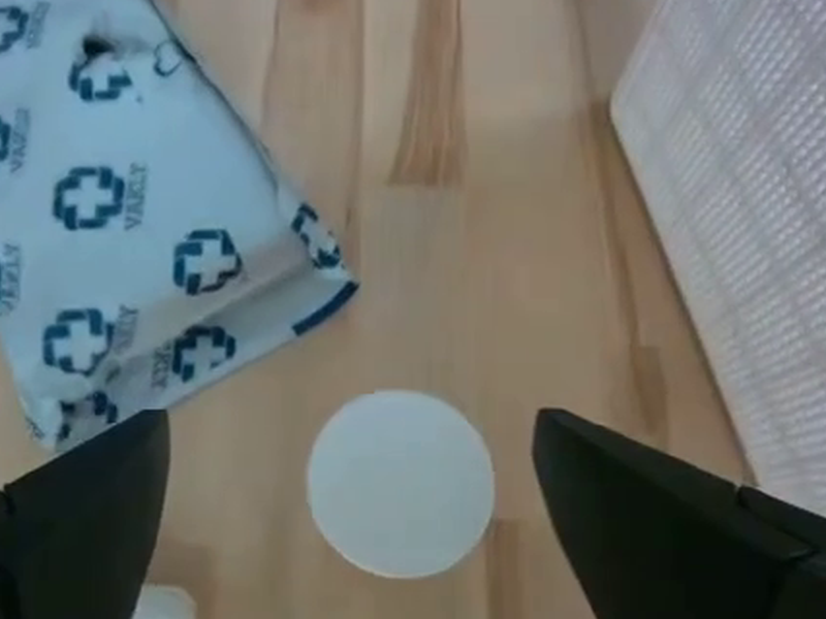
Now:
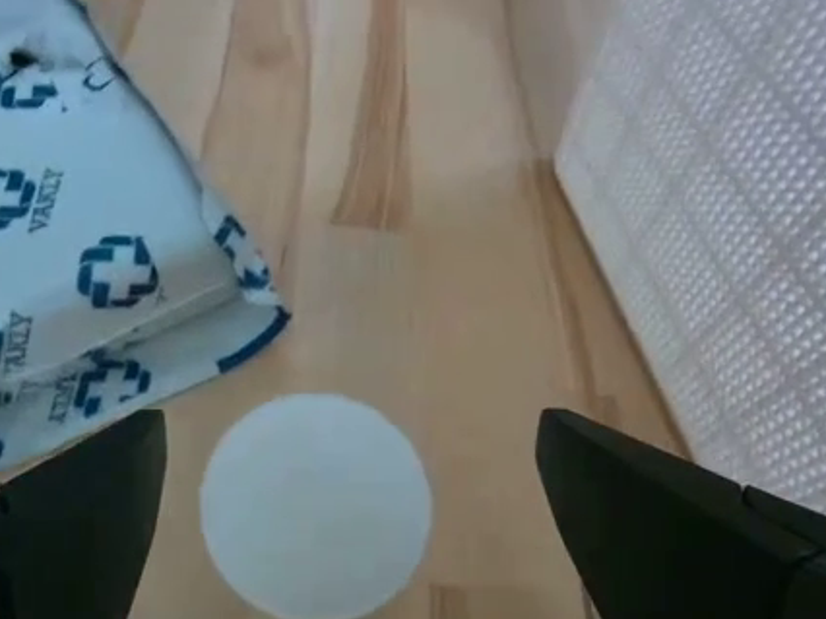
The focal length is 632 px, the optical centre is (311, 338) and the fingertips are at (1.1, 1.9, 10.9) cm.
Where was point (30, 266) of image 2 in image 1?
[129, 262]
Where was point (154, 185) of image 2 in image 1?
[231, 176]
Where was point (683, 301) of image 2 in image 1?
[728, 266]
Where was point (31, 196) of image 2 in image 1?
[122, 194]
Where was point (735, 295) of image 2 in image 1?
[778, 270]
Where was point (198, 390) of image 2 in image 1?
[277, 353]
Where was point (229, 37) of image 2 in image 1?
out of view
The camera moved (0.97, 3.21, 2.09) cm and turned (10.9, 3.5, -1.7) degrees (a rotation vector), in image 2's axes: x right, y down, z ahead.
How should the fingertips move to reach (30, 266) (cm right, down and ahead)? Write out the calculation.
In image 1: (129, 262)
Lens distortion: small
With the camera's turn undone = (129, 262) rotated by (-10.9, -3.5, 1.7) degrees = (88, 376)
Parallax in y = 376 - 266 = 110 px
Pixels from centre = 376 - 338 = 38 px
Depth = (focal length × move down - pixels from centre × move ahead) / parallax = (632 × 3.21 - 38 × 2.09) / 110 = (2028.72 - 79.42) / 110 = 1949.3 / 110 = 17.7 cm
Right of the camera = (x - centre x) × depth / focal length = (30 - 311) × 17.7 / 632 = -7.9 cm
Down from the camera = (y - centre y) × depth / focal length = (266 - 338) × 17.7 / 632 = -2.0 cm
From the fingertips = (right, down, depth) - fingertips = (-7.9, -2.0, 17.7) - (1.1, 1.9, 10.9) = (-9.0, -3.9, 6.8) cm
Would closing now pinch that exact spot? no
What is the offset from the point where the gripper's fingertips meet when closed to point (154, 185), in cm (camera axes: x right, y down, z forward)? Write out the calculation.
In image 1: (231, 176)
Lens distortion: small
With the camera's turn undone = (231, 176) rotated by (-10.9, -3.5, 1.7) degrees = (197, 296)
Parallax in y = 296 - 185 = 111 px
Pixels from centre = 296 - 338 = -42 px
Depth = (focal length × move down - pixels from centre × move ahead) / parallax = (632 × 3.21 - (-42) × 2.09) / 111 = (2028.72 - (-87.78)) / 111 = 2116.5 / 111 = 19.1 cm
Right of the camera = (x - centre x) × depth / focal length = (154 - 311) × 19.1 / 632 = -4.7 cm
Down from the camera = (y - centre y) × depth / focal length = (185 - 338) × 19.1 / 632 = -4.6 cm
From the fingertips = (right, down, depth) - fingertips = (-4.7, -4.6, 19.1) - (1.1, 1.9, 10.9) = (-5.8, -6.5, 8.2) cm
Would closing now pinch that exact spot? no
